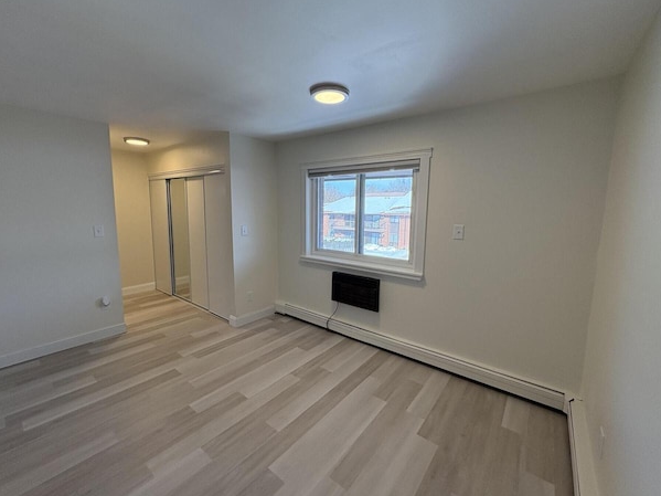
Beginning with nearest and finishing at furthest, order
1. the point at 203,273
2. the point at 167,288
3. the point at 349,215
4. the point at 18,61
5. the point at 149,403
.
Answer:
1. the point at 18,61
2. the point at 149,403
3. the point at 349,215
4. the point at 203,273
5. the point at 167,288

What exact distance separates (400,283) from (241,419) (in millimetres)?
1741

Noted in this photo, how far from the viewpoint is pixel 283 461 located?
170 cm

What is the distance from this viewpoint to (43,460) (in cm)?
165

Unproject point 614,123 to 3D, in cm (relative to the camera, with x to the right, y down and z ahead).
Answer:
(173, -76, 184)

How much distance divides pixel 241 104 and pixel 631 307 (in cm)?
261

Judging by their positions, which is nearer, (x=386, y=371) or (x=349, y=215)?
(x=386, y=371)

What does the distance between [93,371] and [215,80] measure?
2.56m

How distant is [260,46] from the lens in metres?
1.50

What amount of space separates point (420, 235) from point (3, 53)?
2.96 metres

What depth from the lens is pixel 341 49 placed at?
153 cm

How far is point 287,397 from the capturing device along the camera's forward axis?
2.25 meters

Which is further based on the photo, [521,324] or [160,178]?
[160,178]

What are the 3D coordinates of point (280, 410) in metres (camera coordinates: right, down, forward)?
(-0.35, 1.14, 2.11)

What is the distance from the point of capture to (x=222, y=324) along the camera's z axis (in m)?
3.55

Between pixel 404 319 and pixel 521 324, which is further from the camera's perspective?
pixel 404 319

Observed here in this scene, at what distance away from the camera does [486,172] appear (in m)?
2.32

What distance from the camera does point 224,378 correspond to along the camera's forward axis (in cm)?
246

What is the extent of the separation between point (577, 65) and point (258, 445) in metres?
2.87

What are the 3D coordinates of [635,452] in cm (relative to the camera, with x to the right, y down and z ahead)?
(106, 71, 107)

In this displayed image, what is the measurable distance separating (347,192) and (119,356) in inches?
108

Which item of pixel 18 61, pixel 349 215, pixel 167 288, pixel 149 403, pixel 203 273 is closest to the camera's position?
pixel 18 61

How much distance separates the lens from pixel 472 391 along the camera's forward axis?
2.38 m
